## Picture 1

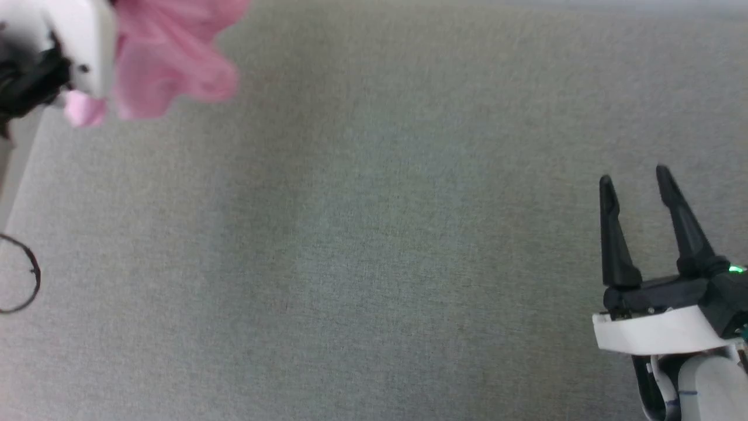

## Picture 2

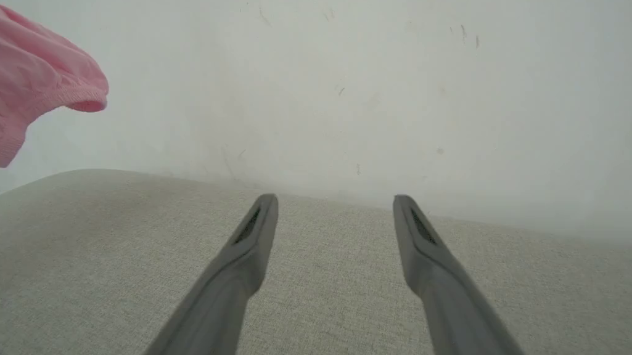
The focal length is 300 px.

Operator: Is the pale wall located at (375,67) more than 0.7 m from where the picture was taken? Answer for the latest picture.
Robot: Nope
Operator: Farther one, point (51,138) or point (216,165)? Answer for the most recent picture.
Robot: Point (51,138).
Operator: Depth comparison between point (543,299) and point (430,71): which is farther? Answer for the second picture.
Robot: Farther: point (430,71)
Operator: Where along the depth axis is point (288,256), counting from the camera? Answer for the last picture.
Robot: 0.296 m, roughly.
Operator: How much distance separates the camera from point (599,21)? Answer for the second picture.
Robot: Point (599,21) sits about 0.299 m away.
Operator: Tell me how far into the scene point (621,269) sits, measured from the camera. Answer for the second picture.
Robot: The camera is 0.265 m from point (621,269).
